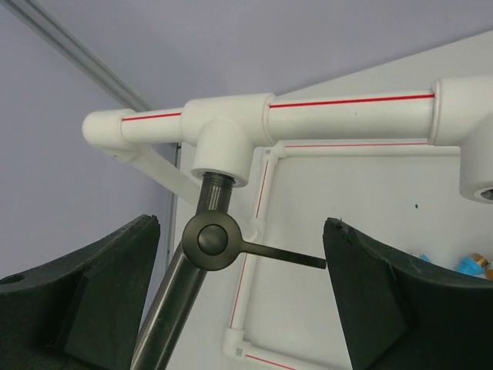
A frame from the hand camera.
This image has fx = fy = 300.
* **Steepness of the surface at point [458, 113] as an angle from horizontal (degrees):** 18 degrees
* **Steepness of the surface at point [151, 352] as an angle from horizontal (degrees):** 45 degrees
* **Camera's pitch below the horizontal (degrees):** 55 degrees
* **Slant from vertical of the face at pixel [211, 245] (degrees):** 65 degrees
